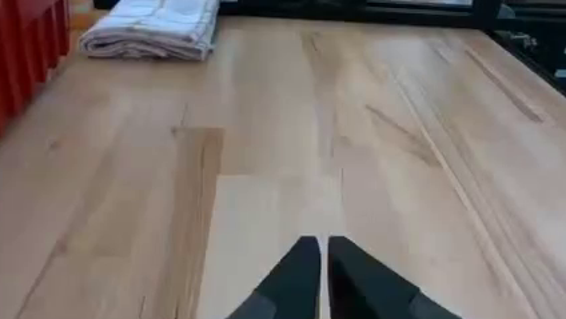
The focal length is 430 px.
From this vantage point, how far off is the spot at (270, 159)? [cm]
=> about 32.2 cm
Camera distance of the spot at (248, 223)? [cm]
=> about 26.5 cm
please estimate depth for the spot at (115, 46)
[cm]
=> about 48.9 cm
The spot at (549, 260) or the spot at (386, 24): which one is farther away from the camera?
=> the spot at (386, 24)
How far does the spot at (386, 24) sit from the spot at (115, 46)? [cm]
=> about 38.6 cm
